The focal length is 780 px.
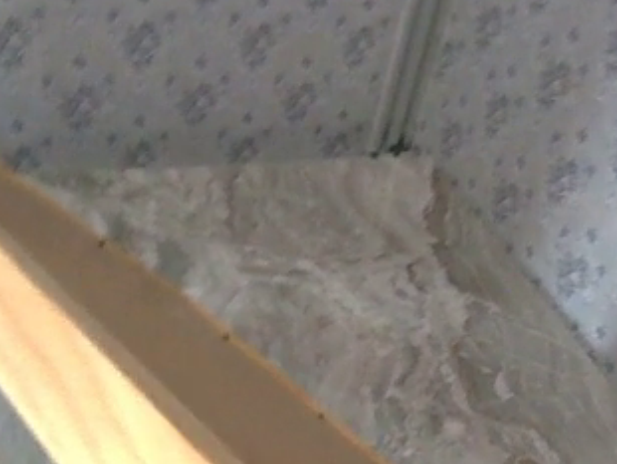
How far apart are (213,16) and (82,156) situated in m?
0.193

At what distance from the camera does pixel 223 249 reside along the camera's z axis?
0.700 m

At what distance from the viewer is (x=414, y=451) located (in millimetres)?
550

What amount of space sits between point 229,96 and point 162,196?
0.153 metres

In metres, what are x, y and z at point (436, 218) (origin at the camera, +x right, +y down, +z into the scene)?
(0.132, -0.014, 0.797)

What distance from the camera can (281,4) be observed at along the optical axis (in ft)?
2.626

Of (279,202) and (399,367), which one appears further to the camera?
(279,202)

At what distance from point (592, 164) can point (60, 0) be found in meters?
0.483

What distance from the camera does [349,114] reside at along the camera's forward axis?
915mm

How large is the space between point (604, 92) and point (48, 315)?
61.3cm

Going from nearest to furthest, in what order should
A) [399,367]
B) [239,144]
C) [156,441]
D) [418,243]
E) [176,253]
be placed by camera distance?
[156,441]
[399,367]
[176,253]
[418,243]
[239,144]

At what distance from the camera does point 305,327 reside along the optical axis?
636 millimetres

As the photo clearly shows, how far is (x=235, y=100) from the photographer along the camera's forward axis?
0.848 meters

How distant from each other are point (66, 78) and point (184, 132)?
0.430ft

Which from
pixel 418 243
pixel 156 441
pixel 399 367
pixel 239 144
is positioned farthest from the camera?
pixel 239 144

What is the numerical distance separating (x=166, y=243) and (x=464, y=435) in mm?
305

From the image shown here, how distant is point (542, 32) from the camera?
0.714 m

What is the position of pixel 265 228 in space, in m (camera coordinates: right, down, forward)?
(-0.039, -0.002, 0.735)

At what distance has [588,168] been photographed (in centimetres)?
67.1

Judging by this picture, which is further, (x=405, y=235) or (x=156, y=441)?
(x=405, y=235)

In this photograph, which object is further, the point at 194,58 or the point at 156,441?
the point at 194,58

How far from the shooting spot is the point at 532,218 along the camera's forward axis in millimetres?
745

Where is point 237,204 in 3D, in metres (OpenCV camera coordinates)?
(-0.066, -0.025, 0.757)
